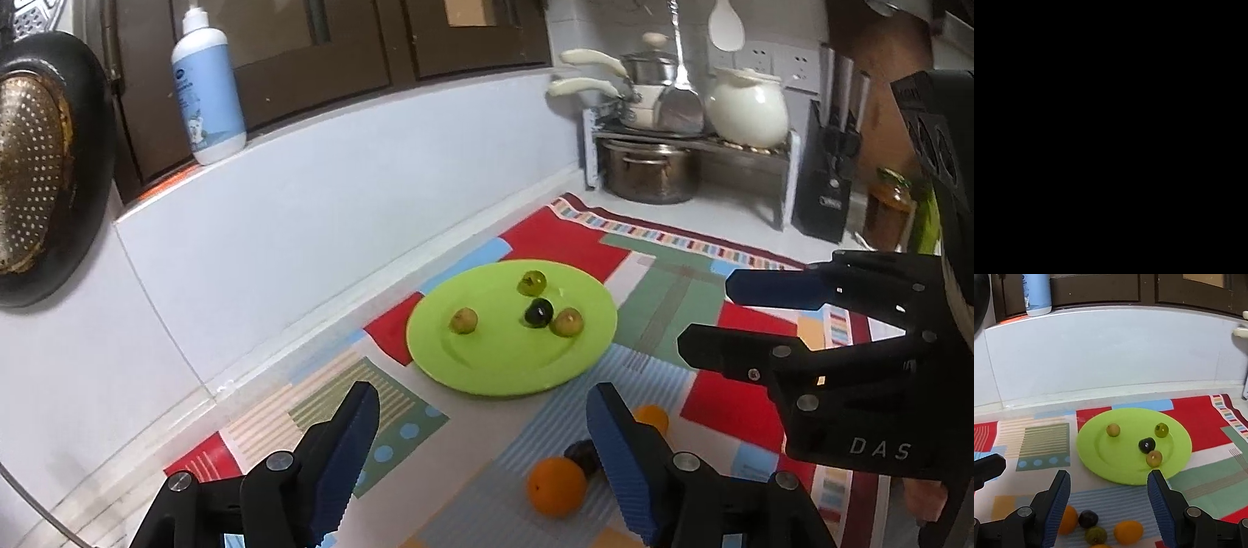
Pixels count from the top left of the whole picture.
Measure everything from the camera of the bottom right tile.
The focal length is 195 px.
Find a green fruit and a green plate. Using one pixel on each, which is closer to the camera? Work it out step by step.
Green fruit: pixel (1096, 535), depth ≈ 20.7 cm
Green plate: pixel (1106, 457), depth ≈ 34.5 cm
Depths: 20.7 < 34.5
Closer: green fruit
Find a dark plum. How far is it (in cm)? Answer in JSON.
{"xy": [1146, 445], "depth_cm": 33.8}
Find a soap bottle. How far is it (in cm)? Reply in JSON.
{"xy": [1036, 284], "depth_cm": 30.6}
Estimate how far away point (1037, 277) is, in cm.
29.7
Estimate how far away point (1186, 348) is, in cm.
43.5
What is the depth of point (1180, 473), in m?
0.312
